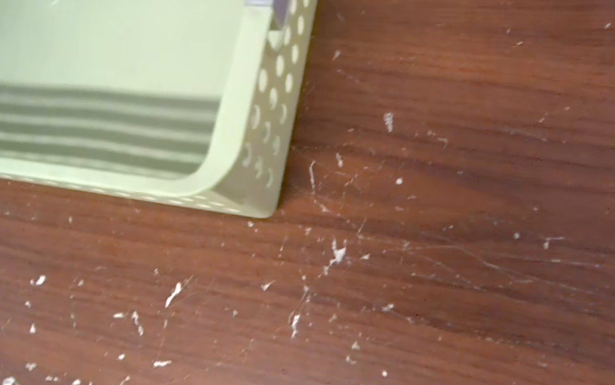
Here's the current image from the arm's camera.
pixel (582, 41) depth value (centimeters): 21.1
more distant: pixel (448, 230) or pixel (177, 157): pixel (177, 157)
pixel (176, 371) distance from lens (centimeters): 22.2
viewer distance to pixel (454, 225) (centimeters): 20.6
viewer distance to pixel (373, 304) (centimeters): 20.7
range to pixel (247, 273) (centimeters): 22.5
